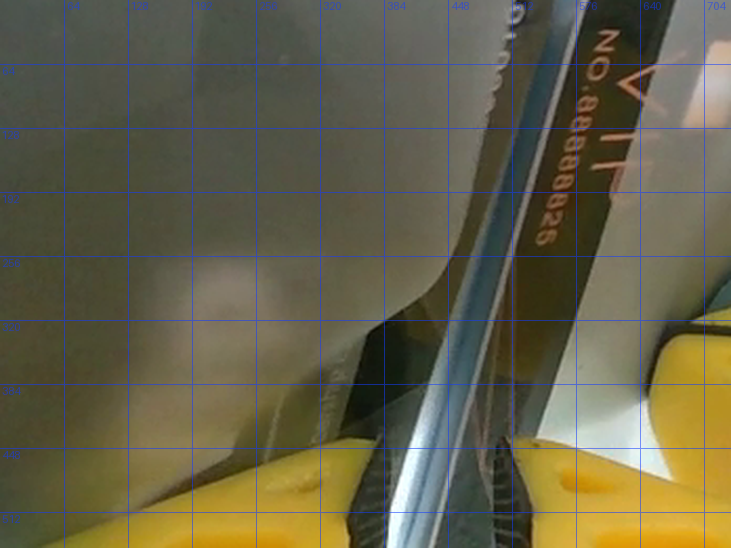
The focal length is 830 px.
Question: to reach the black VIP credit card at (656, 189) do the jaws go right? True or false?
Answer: true

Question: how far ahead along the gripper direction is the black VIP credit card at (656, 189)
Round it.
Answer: Ignoring sideways offset, the black VIP credit card at (656, 189) is ahead of the fingertips along the gripper's axis by 0.02 m.

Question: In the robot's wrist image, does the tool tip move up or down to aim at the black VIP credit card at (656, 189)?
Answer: For pointing at the black VIP credit card at (656, 189), the required shift in the wrist image is up.

